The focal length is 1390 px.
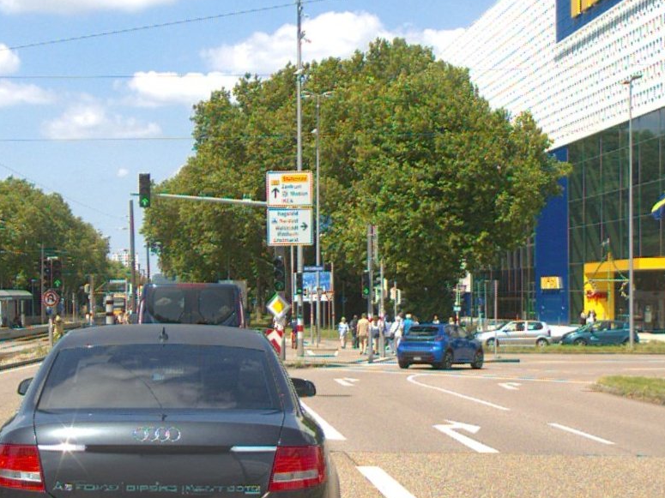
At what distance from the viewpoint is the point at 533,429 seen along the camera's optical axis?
1905cm

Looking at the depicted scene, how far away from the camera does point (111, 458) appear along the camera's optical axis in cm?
614

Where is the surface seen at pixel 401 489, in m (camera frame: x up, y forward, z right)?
(-2.01, 12.18, 0.60)

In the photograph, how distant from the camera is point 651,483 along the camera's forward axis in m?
13.1

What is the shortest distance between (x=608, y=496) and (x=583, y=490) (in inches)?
24.5

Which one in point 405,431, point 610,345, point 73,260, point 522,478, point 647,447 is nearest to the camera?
point 522,478

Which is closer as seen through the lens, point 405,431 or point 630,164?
point 405,431

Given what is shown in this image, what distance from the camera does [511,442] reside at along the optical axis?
1703cm

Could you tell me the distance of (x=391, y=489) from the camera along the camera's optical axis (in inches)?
480

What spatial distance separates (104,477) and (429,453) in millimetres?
9832

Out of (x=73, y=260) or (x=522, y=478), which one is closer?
(x=522, y=478)

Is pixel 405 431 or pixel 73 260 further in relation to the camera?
pixel 73 260

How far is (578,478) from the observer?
13.3 m

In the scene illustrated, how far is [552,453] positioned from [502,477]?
107 inches

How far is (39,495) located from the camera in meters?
6.09

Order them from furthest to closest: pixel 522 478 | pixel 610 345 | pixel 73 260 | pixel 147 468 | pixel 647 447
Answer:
pixel 610 345, pixel 73 260, pixel 647 447, pixel 522 478, pixel 147 468

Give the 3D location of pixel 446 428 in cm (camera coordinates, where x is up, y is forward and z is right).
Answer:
(-234, 1902, 155)

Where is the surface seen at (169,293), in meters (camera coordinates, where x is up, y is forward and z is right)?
(-0.76, 24.56, -2.91)

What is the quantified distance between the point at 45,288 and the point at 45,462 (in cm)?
4735

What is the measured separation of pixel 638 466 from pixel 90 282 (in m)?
63.7

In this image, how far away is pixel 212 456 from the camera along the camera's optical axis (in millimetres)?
6213

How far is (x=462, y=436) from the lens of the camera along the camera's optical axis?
17.8m

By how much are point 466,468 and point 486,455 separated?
128cm
